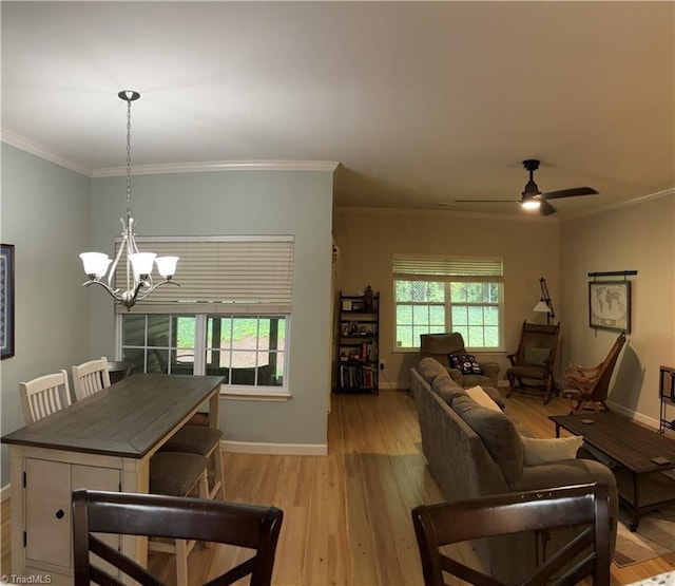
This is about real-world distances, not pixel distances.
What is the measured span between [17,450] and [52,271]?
190cm

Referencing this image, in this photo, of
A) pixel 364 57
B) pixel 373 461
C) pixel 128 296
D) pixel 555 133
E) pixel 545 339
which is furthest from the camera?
pixel 545 339

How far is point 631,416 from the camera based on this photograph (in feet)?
15.3

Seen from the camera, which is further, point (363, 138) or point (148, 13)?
point (363, 138)

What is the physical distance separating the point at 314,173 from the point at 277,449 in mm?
2499

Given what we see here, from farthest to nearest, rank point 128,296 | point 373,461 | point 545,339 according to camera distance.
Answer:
point 545,339
point 373,461
point 128,296

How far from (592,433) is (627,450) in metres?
0.32

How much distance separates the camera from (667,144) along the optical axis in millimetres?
2934

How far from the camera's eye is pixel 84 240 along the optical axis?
11.6 feet

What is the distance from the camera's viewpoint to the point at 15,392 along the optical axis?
9.27 ft

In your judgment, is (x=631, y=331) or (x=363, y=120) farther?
(x=631, y=331)

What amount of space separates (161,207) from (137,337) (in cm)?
126

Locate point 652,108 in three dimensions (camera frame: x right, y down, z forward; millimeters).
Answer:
(1902, -1115, 2322)

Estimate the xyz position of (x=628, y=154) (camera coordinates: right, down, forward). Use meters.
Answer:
(2.39, -1.14, 3.16)

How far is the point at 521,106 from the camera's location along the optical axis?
231 cm

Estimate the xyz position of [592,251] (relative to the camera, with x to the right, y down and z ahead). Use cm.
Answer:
(356, -57, 537)

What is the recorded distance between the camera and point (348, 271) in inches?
227

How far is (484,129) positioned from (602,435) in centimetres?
245

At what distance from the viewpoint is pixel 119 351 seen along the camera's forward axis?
3.67m

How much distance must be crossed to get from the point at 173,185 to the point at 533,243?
5.21m

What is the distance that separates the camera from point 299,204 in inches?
136

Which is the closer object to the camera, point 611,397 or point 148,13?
point 148,13

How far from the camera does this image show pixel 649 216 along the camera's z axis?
451 cm
